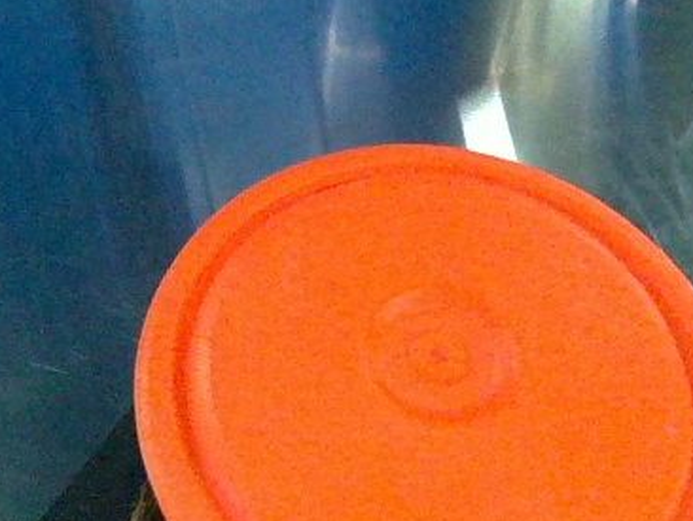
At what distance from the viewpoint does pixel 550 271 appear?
70 millimetres

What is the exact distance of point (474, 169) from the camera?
73 millimetres

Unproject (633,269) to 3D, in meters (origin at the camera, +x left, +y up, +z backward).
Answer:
(-0.026, -0.001, -0.071)

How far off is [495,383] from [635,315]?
1.4cm

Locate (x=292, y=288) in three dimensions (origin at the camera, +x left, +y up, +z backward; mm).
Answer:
(5, -2, -68)

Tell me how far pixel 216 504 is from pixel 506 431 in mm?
24

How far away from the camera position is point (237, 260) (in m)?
0.069

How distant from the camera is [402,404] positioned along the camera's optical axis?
0.065m

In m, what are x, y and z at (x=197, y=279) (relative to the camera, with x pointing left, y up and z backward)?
(0.013, -0.002, -0.068)

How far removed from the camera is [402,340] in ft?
0.218

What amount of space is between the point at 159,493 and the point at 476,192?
0.038 meters

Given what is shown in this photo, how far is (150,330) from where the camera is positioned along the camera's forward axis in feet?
0.217

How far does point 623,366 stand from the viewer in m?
0.067

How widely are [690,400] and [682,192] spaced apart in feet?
0.619

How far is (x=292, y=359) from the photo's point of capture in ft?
0.215

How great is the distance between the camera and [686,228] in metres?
0.223

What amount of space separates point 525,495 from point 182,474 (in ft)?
0.090
